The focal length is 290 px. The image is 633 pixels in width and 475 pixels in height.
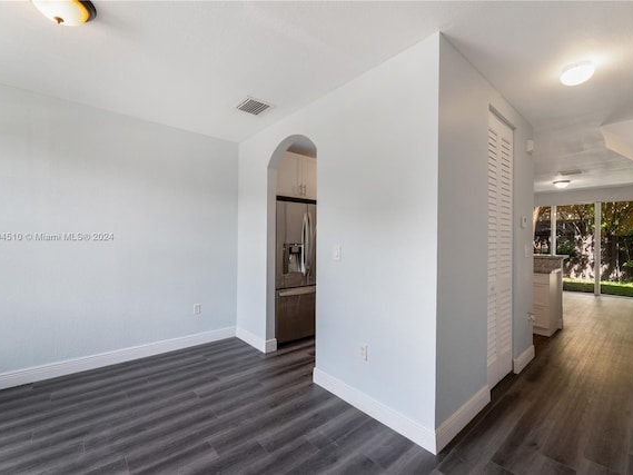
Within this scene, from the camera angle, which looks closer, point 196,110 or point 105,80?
point 105,80

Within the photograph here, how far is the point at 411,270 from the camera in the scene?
198 centimetres

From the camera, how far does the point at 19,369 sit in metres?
2.78

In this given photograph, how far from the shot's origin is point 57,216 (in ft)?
9.65

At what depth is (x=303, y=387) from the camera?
268 cm

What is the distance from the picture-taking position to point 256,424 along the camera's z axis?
2.16 metres

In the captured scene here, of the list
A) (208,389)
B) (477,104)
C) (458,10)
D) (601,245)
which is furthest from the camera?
(601,245)

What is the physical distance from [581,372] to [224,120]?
182 inches

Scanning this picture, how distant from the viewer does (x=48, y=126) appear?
9.49 ft

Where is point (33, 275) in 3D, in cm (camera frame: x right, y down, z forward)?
(-261, 35, 284)

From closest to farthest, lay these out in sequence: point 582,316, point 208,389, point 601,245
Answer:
point 208,389
point 582,316
point 601,245

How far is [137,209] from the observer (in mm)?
3365

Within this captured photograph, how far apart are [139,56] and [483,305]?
323 cm

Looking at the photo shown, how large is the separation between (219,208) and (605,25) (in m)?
3.87

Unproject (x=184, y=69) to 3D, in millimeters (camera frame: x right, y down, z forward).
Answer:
(-1030, -1316, 2351)

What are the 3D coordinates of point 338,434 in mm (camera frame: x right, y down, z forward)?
(160, 1365, 2036)

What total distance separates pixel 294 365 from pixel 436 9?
3.18 m

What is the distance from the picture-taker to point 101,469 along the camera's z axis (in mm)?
1777

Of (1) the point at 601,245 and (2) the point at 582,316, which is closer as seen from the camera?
(2) the point at 582,316

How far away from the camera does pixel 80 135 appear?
304 cm

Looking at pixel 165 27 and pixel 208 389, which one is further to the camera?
pixel 208 389

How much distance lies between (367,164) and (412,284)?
99 centimetres

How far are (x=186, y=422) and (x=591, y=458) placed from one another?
8.83 feet
